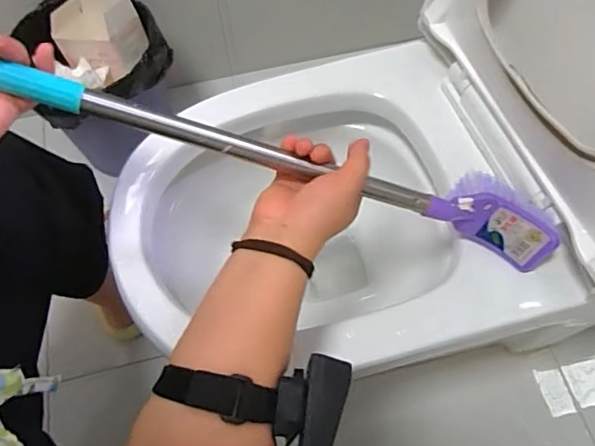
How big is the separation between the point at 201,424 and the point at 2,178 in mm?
375

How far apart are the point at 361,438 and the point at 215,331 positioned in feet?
1.899

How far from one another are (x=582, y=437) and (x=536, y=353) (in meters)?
0.162

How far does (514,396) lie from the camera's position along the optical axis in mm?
927

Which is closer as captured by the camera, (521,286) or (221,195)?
(521,286)

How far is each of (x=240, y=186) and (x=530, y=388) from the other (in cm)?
64.0

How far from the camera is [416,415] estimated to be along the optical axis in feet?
2.813

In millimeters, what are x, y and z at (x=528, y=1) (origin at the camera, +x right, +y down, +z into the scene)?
(221, -212, 484)

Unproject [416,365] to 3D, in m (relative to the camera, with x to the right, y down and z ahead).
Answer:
(0.201, 0.241, 0.897)

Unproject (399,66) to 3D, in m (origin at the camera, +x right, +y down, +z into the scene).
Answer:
(0.130, -0.199, 0.648)

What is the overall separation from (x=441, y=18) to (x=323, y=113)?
6.88 inches

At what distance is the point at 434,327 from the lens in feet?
1.595

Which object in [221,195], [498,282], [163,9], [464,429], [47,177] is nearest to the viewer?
[498,282]

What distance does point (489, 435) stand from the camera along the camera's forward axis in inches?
35.13

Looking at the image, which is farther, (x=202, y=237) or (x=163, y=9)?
(x=163, y=9)

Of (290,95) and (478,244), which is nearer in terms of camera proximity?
(478,244)

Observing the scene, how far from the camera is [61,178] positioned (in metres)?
0.644

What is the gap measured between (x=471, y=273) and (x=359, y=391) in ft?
1.417

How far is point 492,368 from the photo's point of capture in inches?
36.36

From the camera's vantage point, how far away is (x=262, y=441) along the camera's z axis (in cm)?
32.1

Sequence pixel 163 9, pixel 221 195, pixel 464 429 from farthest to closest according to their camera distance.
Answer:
pixel 163 9
pixel 464 429
pixel 221 195

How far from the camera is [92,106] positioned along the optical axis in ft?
1.249

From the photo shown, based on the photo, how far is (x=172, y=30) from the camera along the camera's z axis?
1005mm
